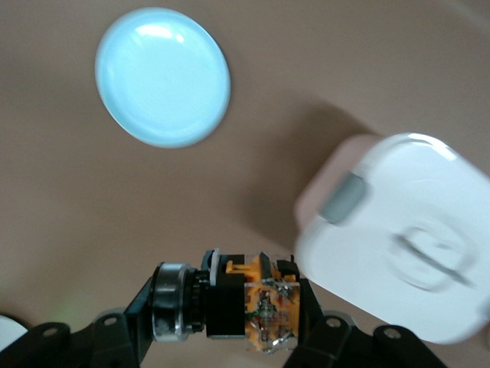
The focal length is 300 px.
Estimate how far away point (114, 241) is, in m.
0.533
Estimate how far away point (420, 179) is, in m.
0.355
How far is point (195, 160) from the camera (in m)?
0.490
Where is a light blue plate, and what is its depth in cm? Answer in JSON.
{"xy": [162, 74], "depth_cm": 43.5}
